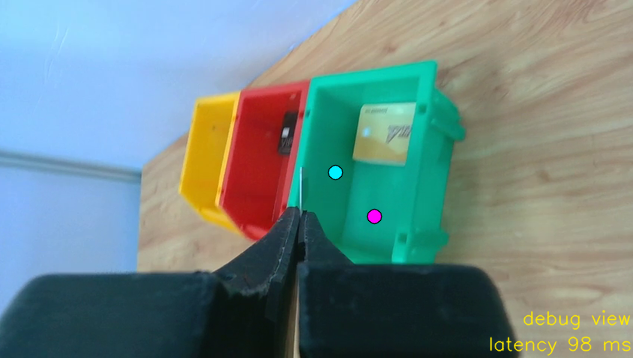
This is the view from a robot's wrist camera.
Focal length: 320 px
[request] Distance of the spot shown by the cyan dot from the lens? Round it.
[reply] Close to 32 cm.
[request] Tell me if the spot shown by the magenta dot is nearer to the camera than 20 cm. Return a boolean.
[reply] false
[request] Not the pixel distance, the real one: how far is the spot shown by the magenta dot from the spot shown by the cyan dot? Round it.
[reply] It's about 6 cm.
